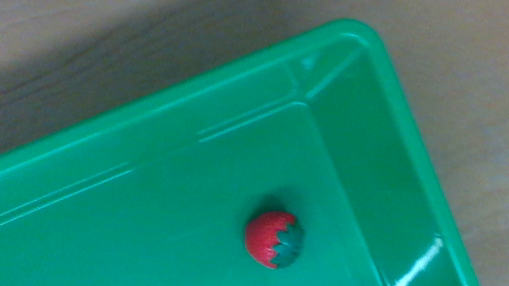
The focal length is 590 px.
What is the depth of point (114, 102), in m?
0.307
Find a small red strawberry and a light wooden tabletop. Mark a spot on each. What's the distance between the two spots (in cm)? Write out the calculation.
Small red strawberry: pixel (274, 240), depth ≈ 29.4 cm
Light wooden tabletop: pixel (506, 76), depth ≈ 31.1 cm
Gap across the image ≈ 14.8 cm
Depth gap = 31.1 - 29.4 = 1.7 cm
Distance = sqrt(gap across the image^2 + depth gap^2) = sqrt(14.8^2 + 1.7^2) = 14.9 cm
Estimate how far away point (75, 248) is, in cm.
30.6
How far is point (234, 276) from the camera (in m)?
0.310
